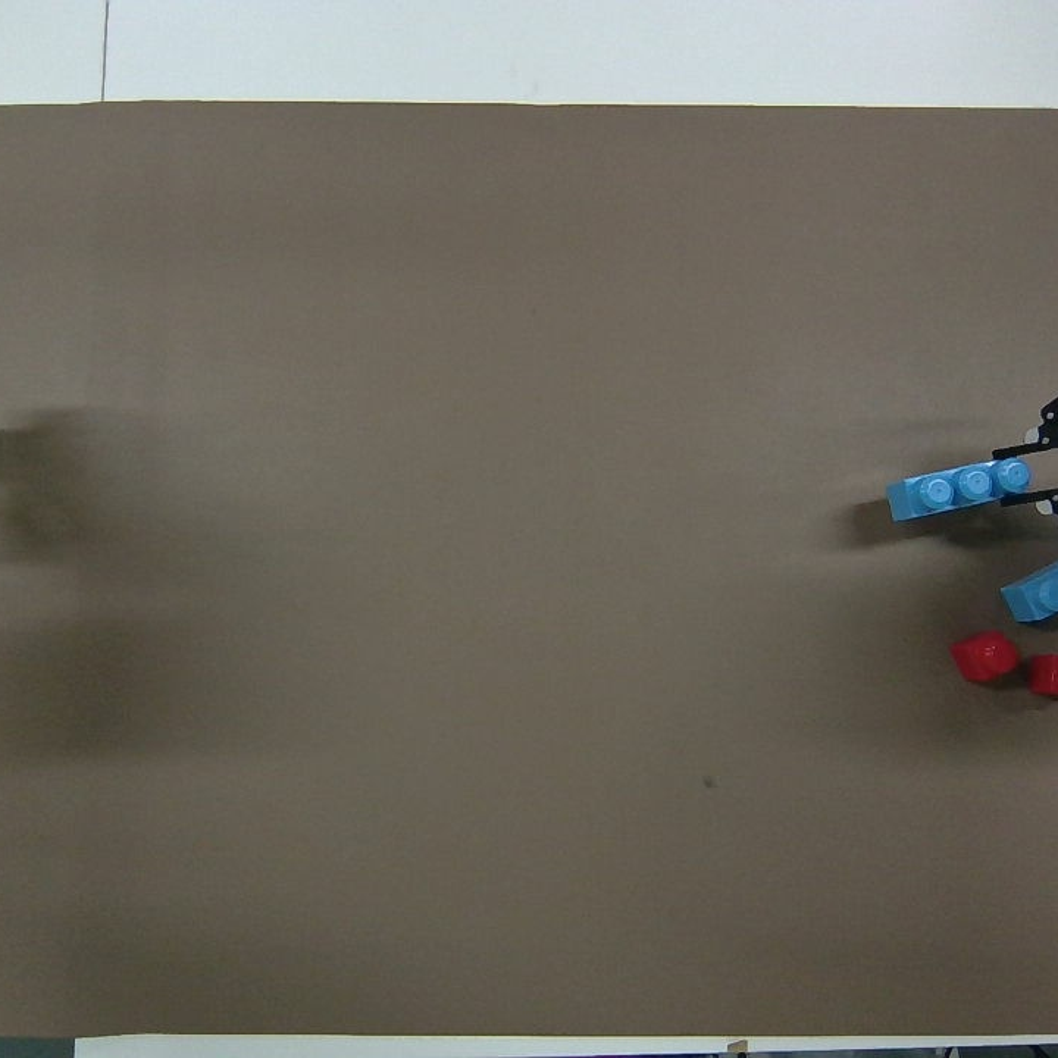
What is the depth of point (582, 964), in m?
0.82
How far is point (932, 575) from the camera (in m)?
0.85
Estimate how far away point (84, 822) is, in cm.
82.1
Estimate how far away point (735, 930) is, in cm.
81.7
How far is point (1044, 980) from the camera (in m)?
0.81
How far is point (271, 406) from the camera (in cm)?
87.5
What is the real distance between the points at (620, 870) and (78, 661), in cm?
48.3
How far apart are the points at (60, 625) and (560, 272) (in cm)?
52.2
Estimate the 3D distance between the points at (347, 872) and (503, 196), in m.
0.59
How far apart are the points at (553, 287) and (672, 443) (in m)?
0.17
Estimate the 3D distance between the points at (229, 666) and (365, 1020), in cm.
30.8
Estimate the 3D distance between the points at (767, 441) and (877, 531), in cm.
11.9
